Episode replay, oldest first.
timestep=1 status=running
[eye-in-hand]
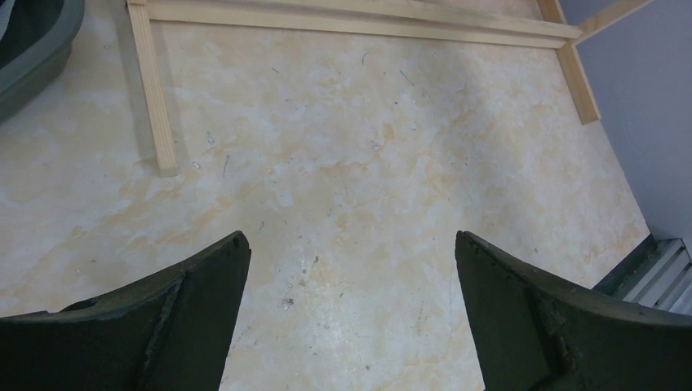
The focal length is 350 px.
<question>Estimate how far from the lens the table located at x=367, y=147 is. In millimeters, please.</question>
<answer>About 350 millimetres.</answer>
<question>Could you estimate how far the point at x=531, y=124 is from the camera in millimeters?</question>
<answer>I'd estimate 485 millimetres.</answer>
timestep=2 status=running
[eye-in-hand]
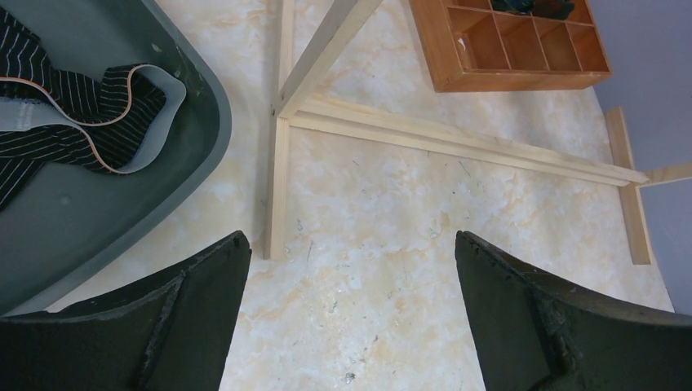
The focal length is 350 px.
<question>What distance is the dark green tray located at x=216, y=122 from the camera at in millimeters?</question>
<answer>258 millimetres or so.</answer>
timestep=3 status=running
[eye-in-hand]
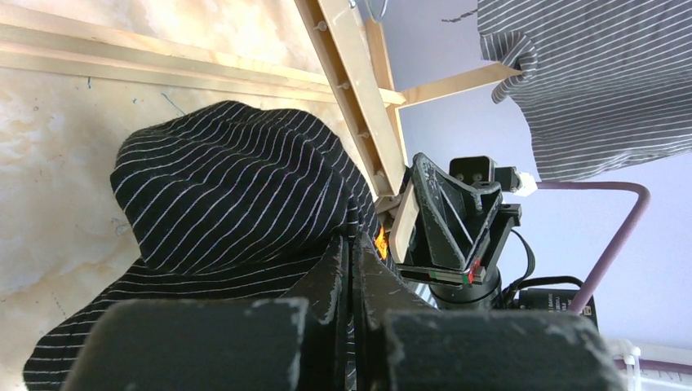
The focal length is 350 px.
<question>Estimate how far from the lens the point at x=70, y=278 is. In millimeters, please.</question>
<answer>That's 203 millimetres.</answer>
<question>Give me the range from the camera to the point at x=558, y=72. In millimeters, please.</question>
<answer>It's 333 millimetres away.</answer>
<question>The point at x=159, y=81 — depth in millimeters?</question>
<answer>Maybe 261 millimetres.</answer>
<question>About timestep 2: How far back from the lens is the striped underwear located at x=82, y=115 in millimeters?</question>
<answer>It's 244 millimetres away.</answer>
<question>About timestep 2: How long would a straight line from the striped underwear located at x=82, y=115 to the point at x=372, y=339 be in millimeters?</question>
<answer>About 300 millimetres, straight-line.</answer>
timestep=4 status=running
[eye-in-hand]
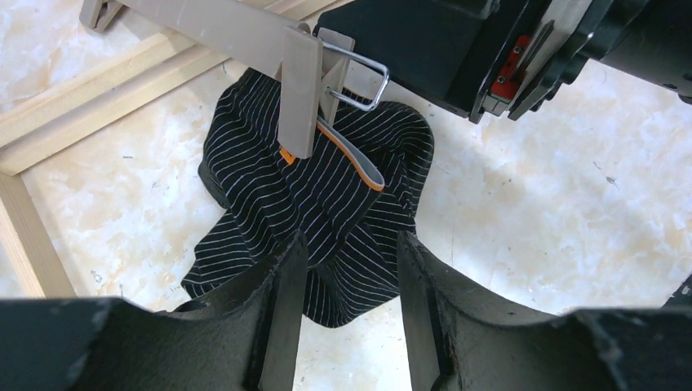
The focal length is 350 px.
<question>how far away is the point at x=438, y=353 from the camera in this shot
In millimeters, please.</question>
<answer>Estimated at 75 millimetres.</answer>
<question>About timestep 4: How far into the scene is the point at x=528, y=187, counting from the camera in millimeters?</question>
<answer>Around 261 millimetres.</answer>
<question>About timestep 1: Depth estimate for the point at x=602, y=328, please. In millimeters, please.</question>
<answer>Approximately 62 millimetres.</answer>
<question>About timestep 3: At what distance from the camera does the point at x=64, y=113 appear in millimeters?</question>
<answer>About 211 millimetres.</answer>
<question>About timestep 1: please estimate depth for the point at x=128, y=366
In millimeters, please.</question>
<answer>Somewhere near 69 millimetres.</answer>
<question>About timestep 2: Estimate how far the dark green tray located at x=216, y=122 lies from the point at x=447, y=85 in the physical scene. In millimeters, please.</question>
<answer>My estimate is 288 millimetres.</answer>
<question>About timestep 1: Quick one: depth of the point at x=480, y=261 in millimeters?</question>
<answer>121 millimetres, roughly.</answer>
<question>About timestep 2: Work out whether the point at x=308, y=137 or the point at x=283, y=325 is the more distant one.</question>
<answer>It would be the point at x=308, y=137.</answer>
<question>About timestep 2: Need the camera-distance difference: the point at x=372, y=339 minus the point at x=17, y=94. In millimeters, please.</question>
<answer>That's about 129 millimetres.</answer>
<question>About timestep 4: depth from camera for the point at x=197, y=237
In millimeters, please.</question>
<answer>Roughly 259 millimetres.</answer>
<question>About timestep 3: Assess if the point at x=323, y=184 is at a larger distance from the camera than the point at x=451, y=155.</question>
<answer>no</answer>
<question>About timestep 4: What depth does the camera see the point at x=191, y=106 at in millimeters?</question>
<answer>About 270 millimetres from the camera.</answer>
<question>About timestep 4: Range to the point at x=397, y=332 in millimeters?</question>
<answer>It's roughly 251 millimetres from the lens.</answer>
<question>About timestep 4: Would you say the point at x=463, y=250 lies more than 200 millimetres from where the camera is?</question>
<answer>yes</answer>
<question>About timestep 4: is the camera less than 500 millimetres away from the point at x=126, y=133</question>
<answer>yes</answer>
